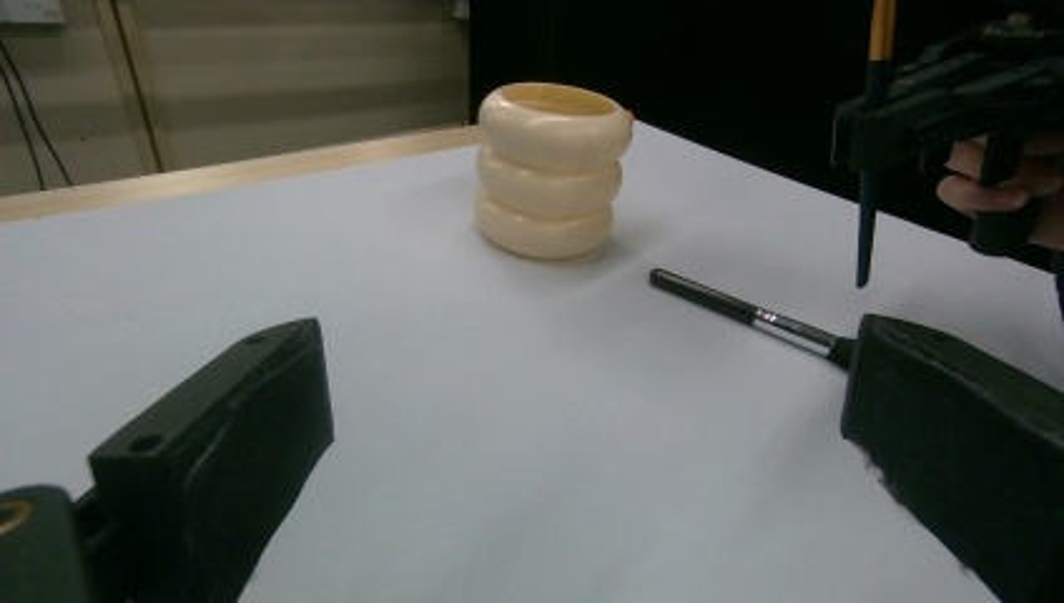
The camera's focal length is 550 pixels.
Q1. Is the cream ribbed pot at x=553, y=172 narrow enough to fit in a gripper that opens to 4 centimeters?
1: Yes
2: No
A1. 2

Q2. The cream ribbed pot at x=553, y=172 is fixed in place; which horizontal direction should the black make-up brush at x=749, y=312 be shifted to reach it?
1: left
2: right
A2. 1

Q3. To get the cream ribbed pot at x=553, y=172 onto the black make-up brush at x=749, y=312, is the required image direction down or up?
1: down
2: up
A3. 1

